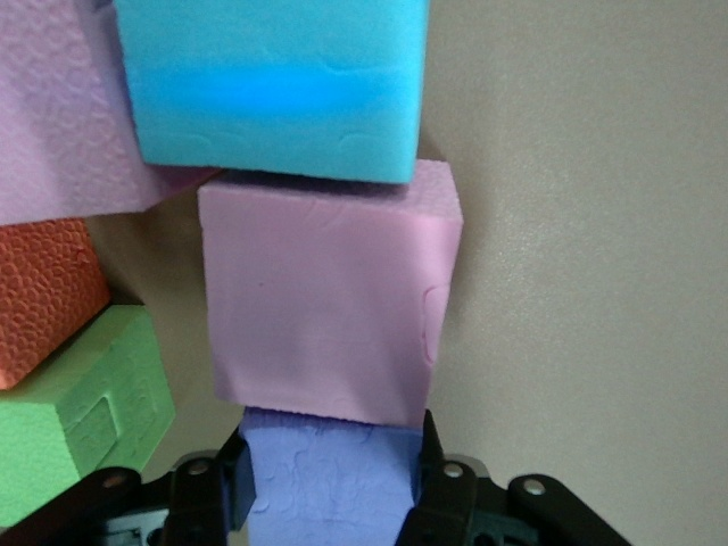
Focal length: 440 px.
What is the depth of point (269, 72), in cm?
8.5
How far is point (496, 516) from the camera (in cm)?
10.4
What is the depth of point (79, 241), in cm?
16.6
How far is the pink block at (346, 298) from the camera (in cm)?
10.9
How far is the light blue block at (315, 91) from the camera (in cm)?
9.0
